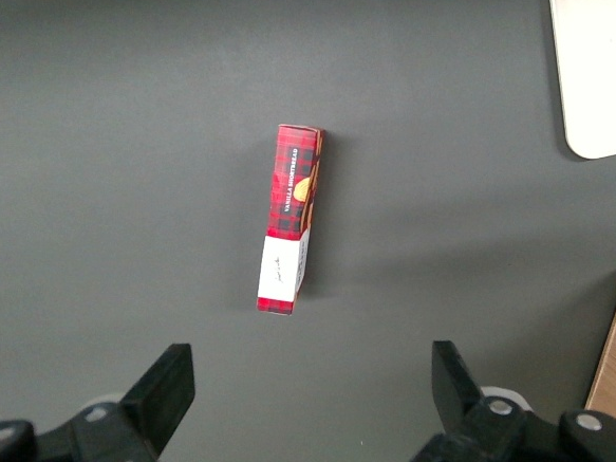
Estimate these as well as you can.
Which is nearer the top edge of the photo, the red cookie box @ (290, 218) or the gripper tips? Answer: the red cookie box @ (290, 218)
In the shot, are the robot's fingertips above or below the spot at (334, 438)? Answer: above
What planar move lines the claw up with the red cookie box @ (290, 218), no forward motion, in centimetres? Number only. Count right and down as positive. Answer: (-4.0, -0.1)
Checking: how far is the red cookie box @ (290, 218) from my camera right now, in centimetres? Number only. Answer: 44.2
